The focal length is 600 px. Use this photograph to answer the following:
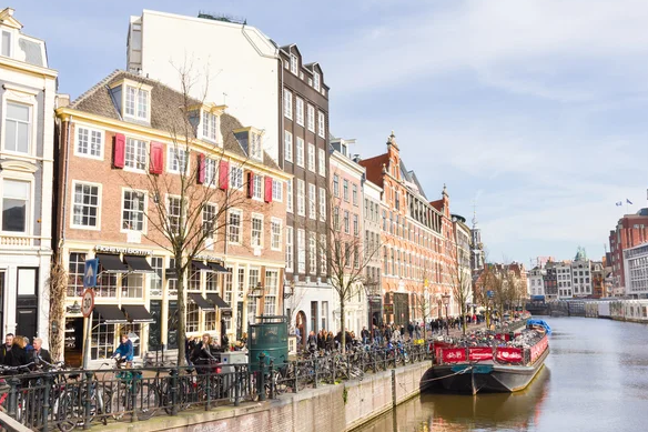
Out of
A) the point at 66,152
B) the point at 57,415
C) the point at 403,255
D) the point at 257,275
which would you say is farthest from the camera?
the point at 403,255

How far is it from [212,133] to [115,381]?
20416 millimetres

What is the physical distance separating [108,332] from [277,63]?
67.0 ft

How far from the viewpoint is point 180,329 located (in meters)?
16.4

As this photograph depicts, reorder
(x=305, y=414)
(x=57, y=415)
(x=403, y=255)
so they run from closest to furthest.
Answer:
1. (x=57, y=415)
2. (x=305, y=414)
3. (x=403, y=255)

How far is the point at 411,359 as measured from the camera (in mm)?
30811

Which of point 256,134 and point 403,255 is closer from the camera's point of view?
point 256,134

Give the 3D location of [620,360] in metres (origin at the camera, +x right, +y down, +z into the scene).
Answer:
(23.78, 11.56, 48.49)

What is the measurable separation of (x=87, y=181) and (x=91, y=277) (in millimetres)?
13048

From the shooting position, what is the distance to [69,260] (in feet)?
75.8

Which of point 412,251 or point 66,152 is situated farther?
point 412,251

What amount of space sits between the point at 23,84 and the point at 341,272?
52.2 feet

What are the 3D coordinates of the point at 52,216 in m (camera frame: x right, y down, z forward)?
(-10.47, 0.00, 23.33)

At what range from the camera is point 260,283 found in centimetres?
3309

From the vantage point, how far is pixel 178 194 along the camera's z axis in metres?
27.9

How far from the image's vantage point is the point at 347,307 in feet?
149

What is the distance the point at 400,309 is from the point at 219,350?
39.5 m

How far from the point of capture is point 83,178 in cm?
2398

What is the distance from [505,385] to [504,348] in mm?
1932

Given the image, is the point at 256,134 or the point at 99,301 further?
the point at 256,134

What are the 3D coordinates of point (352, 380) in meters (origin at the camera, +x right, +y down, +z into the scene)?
(1.06, 6.15, 22.66)

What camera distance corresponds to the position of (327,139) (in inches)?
1722

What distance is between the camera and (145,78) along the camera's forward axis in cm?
3046
